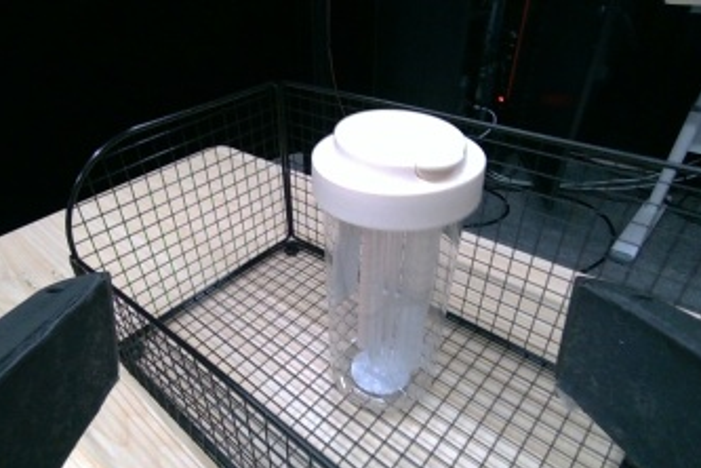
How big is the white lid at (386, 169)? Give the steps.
Real span ≈ 7.7 cm
Edge pixels: (314, 169), (483, 169)
Apparent span = 483 - 314 = 169 px
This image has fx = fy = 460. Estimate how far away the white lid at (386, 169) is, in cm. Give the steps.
Depth = focal length · real span / apparent span = 460 · 7.7 / 169 = 21.0 cm
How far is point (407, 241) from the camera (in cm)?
21.4
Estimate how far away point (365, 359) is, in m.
0.274
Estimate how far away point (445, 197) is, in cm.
20.0
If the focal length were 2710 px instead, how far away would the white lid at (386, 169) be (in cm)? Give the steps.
Depth = focal length · real span / apparent span = 2710 · 7.7 / 169 = 123.5 cm
